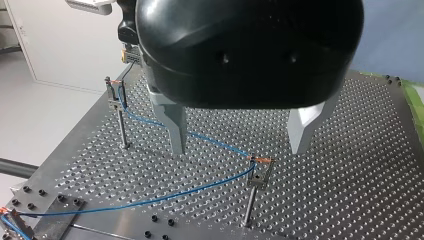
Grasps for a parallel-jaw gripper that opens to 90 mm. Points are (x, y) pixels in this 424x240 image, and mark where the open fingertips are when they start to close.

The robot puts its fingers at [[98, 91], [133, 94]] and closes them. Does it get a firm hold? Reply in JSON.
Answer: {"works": true}

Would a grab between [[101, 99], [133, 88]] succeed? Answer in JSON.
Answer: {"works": true}

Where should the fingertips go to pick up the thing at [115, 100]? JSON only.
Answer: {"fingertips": [[95, 89], [135, 96]]}

